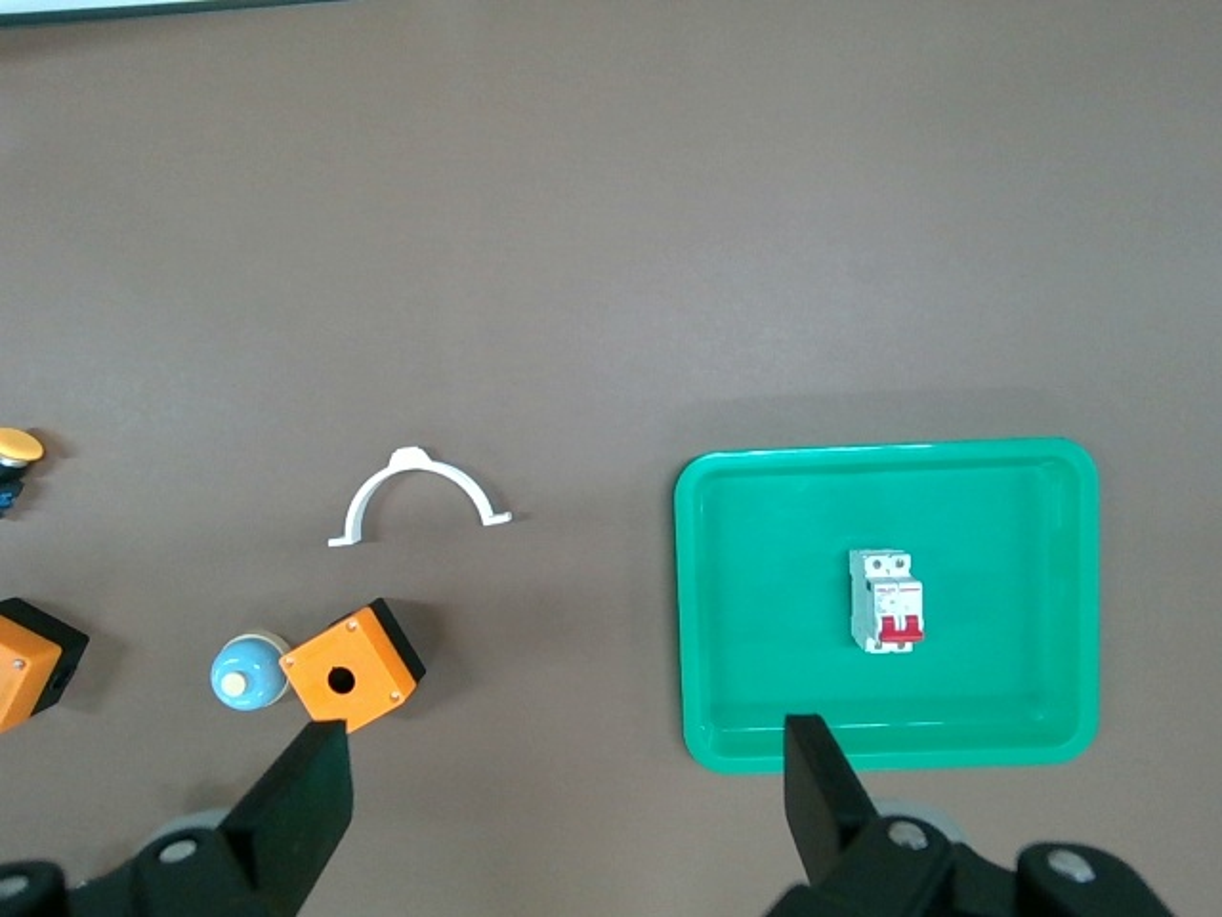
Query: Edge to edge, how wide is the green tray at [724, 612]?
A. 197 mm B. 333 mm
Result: B. 333 mm
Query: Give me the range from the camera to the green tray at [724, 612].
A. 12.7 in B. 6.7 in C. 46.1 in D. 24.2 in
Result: D. 24.2 in
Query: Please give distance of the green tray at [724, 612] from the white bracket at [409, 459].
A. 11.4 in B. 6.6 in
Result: A. 11.4 in
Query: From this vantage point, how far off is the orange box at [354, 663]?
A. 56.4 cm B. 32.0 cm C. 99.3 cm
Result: A. 56.4 cm
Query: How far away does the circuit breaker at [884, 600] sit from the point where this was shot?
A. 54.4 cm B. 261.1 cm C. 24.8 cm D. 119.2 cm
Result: A. 54.4 cm
